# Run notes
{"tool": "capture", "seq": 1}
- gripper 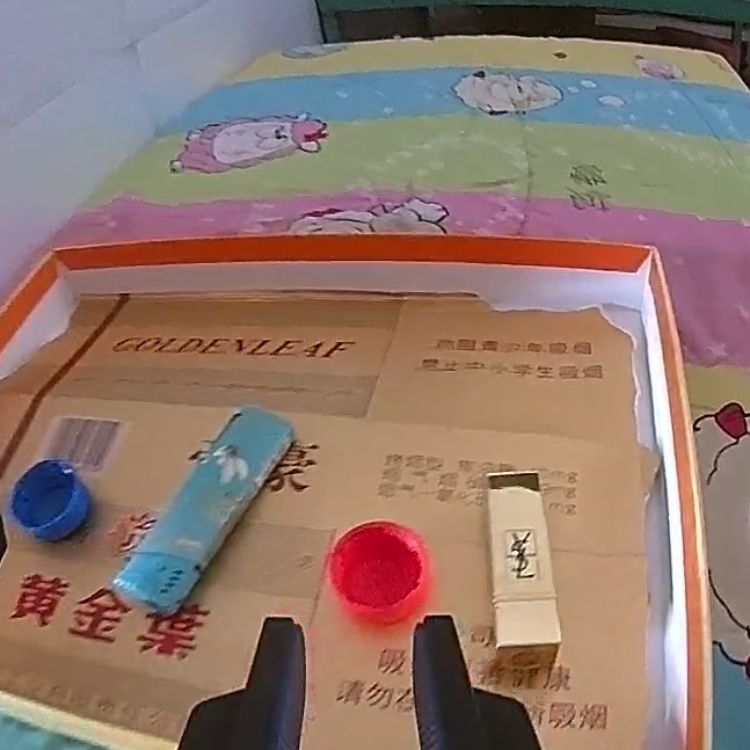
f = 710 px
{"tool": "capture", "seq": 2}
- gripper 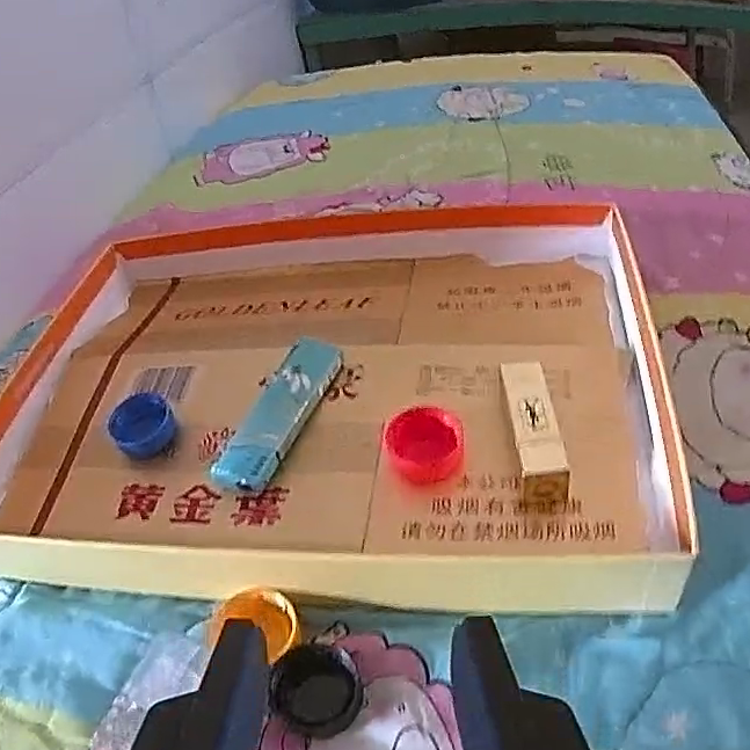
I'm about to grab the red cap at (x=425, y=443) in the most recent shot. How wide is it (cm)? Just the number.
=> 3.5
